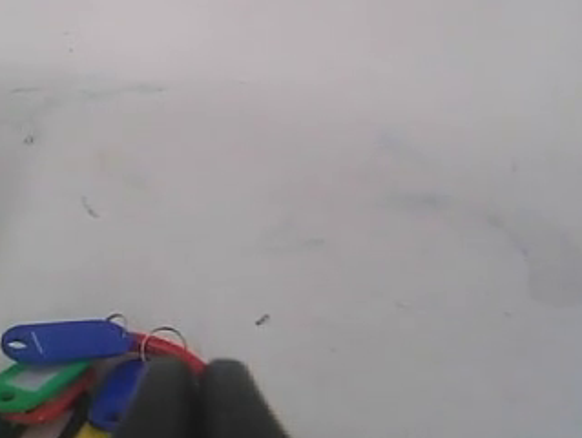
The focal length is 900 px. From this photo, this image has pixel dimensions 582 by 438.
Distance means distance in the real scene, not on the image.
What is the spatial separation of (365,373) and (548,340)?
71 mm

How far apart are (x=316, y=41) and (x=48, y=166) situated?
0.641ft

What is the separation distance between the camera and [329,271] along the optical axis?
0.375 metres

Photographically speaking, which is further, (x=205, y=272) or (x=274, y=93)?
(x=274, y=93)

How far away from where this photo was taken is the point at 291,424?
31.1cm

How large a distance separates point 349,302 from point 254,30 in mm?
244

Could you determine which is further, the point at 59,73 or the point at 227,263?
the point at 59,73

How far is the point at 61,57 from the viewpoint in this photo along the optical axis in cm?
51.1

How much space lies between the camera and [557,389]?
332 millimetres

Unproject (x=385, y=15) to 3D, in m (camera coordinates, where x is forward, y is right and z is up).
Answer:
(0.572, 0.059, 0.127)

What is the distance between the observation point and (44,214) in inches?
15.47

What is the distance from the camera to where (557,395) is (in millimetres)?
331

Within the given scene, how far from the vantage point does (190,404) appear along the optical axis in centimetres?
10.2

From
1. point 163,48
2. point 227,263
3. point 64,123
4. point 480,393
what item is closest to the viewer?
point 480,393

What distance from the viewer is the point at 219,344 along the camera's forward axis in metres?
0.338

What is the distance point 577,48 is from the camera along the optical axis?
54.6cm

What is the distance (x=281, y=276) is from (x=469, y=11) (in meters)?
0.285

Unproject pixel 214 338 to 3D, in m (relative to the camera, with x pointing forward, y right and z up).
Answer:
(0.340, -0.029, -0.045)

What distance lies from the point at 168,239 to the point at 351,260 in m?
0.078

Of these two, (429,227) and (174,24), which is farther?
(174,24)

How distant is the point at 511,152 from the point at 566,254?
77 mm

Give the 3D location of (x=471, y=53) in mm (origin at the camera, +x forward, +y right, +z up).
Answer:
(536, 103, 96)

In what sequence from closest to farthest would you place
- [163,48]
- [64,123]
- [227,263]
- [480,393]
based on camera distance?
[480,393] < [227,263] < [64,123] < [163,48]
